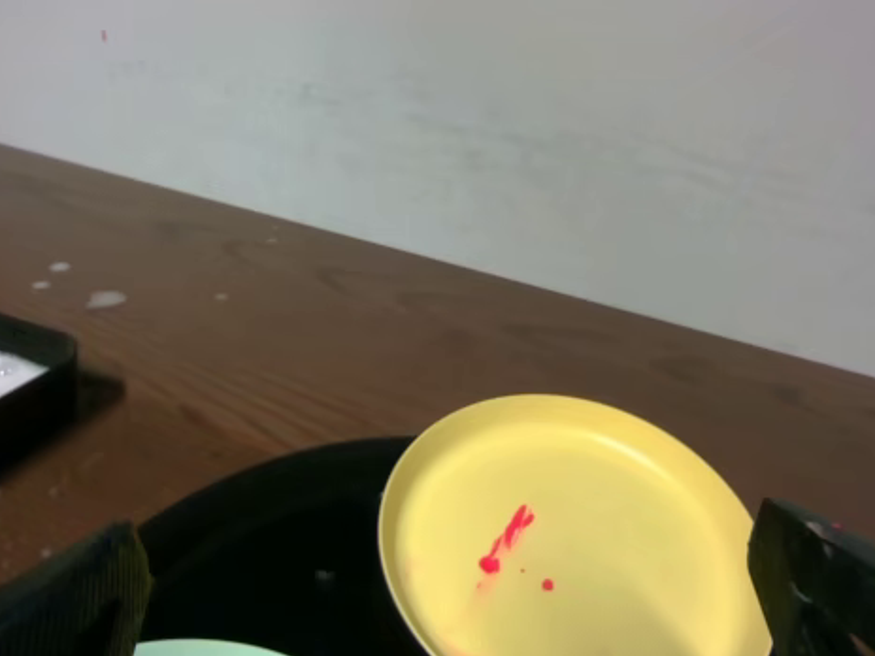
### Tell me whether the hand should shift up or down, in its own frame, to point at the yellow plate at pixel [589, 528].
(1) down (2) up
1

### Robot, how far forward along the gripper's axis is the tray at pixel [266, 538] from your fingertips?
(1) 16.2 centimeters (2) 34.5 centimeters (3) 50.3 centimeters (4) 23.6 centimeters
1

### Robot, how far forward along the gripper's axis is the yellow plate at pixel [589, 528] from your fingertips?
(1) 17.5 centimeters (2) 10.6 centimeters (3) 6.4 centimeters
1

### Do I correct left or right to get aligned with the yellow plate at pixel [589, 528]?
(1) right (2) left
1

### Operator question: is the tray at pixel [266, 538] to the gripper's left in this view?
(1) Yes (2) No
1

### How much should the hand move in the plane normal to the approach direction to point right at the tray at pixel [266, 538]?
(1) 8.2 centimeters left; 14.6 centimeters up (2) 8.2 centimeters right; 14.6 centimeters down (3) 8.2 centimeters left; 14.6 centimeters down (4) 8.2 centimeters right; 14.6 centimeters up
3

